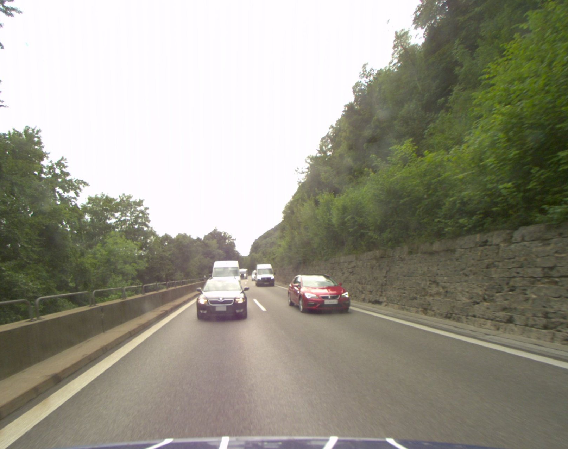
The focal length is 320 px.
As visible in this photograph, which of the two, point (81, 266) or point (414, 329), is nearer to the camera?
point (414, 329)

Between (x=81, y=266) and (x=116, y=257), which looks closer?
(x=81, y=266)

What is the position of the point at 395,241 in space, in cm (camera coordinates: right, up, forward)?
(430, -80, 1398)

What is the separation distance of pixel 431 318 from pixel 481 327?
1.89 metres

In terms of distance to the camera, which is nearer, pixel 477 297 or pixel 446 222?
pixel 477 297

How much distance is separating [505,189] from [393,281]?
208 inches

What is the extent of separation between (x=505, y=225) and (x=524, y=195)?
86 centimetres

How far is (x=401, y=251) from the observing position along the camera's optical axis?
1317cm

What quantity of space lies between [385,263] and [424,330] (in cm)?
505

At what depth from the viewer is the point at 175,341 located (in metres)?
7.54

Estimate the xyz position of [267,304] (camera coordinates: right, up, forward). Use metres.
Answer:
(-0.92, -4.15, 16.35)

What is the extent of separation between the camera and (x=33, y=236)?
40.7 ft

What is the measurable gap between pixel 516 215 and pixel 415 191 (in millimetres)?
3922

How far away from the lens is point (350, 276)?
1733 cm

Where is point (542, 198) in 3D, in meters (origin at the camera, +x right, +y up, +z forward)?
(5.37, 0.45, 8.16)

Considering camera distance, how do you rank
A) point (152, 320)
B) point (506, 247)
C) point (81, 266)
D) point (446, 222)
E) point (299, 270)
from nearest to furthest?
point (506, 247), point (152, 320), point (446, 222), point (81, 266), point (299, 270)

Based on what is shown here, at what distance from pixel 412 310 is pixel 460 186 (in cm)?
414

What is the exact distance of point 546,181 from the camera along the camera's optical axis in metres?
7.67

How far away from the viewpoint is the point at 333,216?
865 inches

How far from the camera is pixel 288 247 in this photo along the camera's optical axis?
36053mm

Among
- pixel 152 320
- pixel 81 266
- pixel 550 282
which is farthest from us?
pixel 81 266

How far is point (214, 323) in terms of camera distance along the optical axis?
401 inches

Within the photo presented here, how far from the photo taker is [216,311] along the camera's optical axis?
1001 cm
